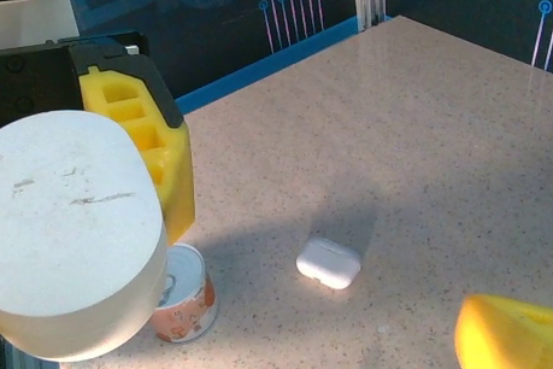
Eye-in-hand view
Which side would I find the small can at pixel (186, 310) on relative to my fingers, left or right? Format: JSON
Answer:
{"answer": "left"}
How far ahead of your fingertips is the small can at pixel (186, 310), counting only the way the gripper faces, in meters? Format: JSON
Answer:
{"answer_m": 0.248}
